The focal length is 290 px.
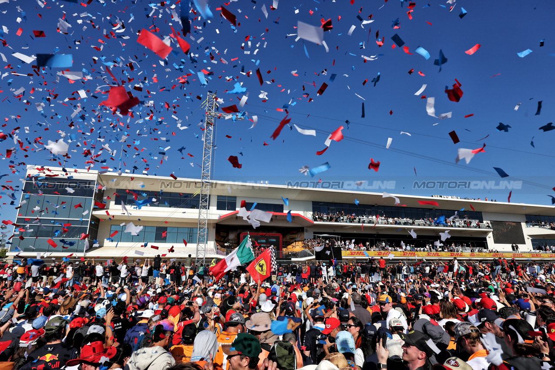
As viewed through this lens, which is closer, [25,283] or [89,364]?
[89,364]

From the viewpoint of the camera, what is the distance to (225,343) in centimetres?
429

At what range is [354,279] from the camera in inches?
771

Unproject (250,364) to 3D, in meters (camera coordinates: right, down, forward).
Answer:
(-0.28, 1.87, 3.08)

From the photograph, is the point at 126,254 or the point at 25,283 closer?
the point at 25,283

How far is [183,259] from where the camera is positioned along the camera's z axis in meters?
31.3

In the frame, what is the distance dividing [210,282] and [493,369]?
584 inches

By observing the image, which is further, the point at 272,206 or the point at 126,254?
the point at 272,206

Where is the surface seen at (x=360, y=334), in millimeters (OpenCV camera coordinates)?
(1313, 2369, 4652)

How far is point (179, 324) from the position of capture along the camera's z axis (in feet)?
20.0

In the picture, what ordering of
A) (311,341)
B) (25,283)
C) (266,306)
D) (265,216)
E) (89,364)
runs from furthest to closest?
1. (25,283)
2. (265,216)
3. (266,306)
4. (311,341)
5. (89,364)

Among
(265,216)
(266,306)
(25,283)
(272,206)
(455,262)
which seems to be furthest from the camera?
(272,206)

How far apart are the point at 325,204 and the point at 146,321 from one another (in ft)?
119

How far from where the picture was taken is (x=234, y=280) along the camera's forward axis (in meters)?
17.6

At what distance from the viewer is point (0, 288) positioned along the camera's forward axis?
13.1 metres

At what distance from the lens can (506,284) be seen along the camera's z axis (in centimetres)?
1281

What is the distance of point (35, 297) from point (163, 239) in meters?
26.5

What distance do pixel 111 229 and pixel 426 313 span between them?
34772 millimetres

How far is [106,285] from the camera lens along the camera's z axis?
40.7 feet

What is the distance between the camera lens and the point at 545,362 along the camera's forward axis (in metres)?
2.64

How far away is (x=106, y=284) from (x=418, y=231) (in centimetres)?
4252

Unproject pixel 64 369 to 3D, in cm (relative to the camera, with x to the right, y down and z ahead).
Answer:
(-265, 230, 366)

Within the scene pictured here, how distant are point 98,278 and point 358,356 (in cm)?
1832
